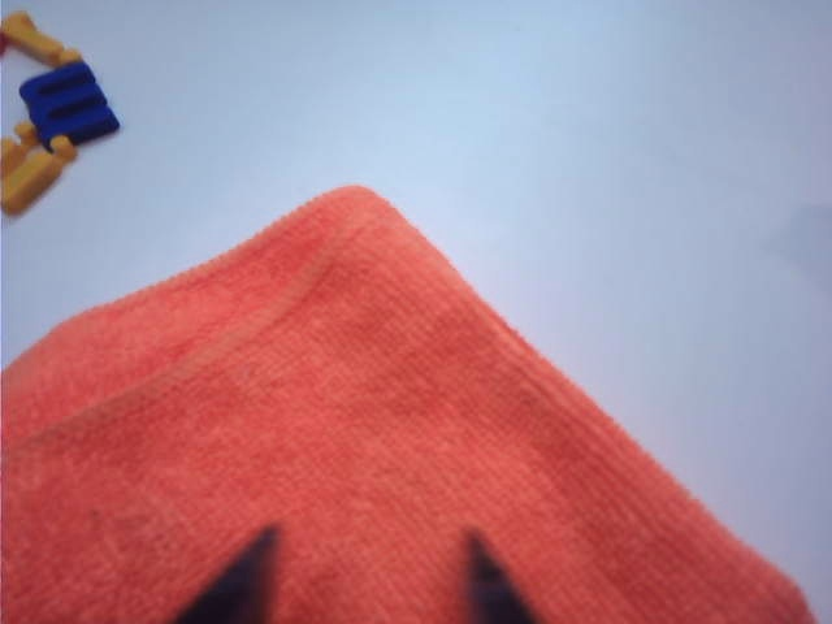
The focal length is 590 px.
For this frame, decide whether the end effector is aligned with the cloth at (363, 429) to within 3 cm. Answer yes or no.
Yes.
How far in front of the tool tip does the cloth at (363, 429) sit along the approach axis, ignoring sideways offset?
42 mm.
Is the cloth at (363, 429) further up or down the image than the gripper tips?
Up.
